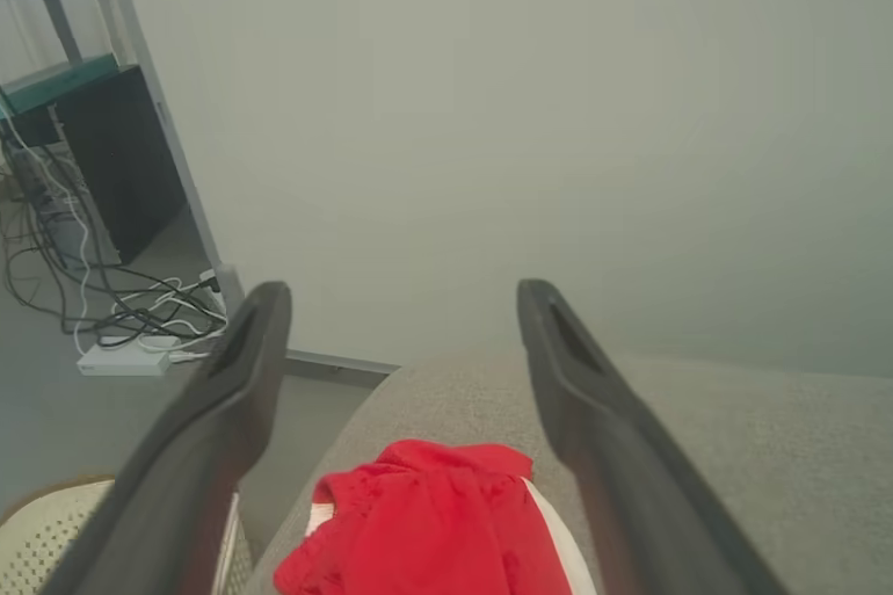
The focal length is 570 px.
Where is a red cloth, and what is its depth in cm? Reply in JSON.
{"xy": [425, 573], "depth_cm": 20.8}
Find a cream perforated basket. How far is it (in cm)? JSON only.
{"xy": [33, 536], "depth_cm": 64.8}
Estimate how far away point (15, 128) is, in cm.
128.8
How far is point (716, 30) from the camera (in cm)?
51.7
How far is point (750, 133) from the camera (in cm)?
54.7
